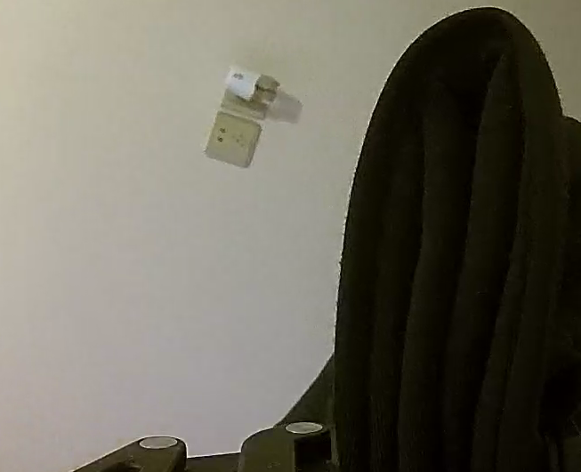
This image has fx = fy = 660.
Which one is farther, camera-wise: the spot at pixel (232, 169) or the spot at pixel (457, 228)? -> spot at pixel (232, 169)
How far away does the spot at pixel (29, 257) sit from the point where this was shot in metres? Digits only. -> 1.20
Estimate depth: the spot at pixel (170, 102). Give it in metres. Digits only. -> 1.23
